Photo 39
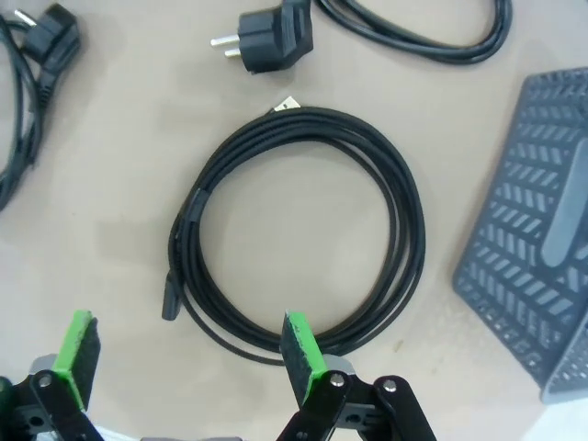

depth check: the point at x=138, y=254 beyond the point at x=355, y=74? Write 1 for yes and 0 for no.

1

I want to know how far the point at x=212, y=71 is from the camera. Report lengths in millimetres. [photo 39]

197mm

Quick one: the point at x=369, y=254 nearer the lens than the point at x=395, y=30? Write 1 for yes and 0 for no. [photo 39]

0

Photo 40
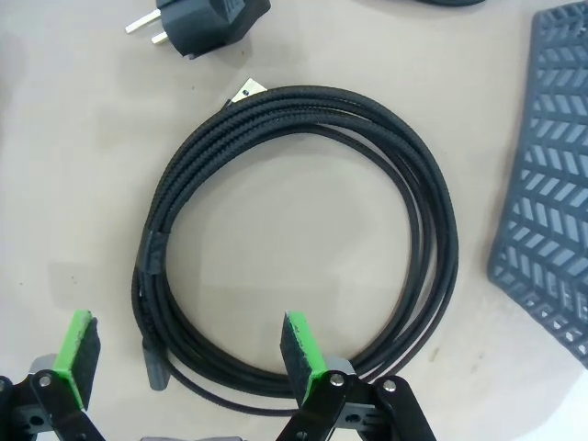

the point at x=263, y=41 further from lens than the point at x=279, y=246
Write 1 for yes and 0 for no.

0

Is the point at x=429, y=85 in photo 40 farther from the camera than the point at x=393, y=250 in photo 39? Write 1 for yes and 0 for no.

0

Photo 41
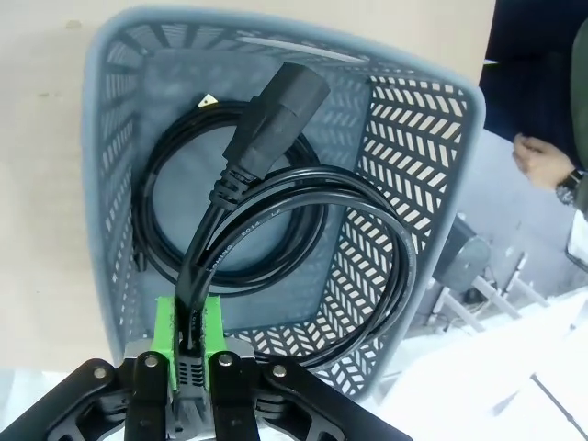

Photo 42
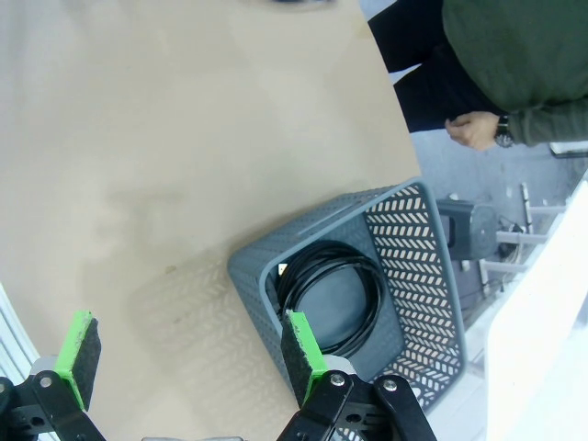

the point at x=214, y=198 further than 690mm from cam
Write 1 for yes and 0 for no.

0

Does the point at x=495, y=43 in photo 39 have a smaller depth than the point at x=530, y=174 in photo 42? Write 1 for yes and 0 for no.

1

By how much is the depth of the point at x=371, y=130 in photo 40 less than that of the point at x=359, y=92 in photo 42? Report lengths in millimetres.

234mm

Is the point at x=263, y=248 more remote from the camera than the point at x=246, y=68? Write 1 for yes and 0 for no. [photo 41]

1

